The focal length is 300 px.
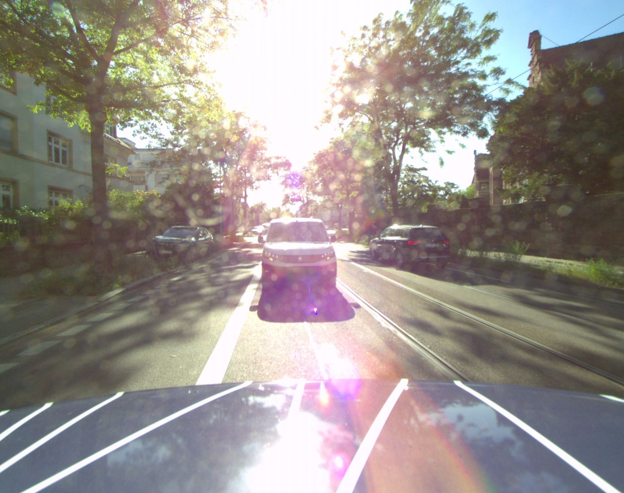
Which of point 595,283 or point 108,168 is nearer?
point 595,283

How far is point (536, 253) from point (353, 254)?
27.1 ft

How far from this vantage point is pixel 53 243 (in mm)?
10628

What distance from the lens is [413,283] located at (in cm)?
891

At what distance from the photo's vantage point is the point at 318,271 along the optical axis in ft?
21.5

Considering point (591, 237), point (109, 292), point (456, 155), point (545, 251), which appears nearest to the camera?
point (109, 292)

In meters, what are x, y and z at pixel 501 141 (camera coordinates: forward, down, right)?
(17.02, -5.90, 10.54)

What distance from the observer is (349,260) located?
14.4 m

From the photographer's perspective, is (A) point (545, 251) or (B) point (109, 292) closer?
(B) point (109, 292)

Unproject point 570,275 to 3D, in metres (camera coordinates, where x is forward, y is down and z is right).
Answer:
(8.18, 0.73, 6.70)

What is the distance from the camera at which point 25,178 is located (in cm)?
1500

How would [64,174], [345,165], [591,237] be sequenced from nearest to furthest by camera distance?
[591,237], [64,174], [345,165]

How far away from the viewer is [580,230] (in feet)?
36.0

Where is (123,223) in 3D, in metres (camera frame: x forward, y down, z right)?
(16.15, -1.30, -10.33)

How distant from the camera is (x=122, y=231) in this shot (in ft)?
50.8

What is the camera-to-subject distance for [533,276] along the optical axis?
9.13 m

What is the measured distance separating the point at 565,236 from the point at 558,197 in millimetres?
1450

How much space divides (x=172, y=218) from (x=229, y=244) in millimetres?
11859

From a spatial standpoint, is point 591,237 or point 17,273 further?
point 591,237

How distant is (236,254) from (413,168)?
125 feet

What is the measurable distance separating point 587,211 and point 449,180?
75.1m

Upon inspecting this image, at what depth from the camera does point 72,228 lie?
11073 millimetres

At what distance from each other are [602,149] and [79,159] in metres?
30.5
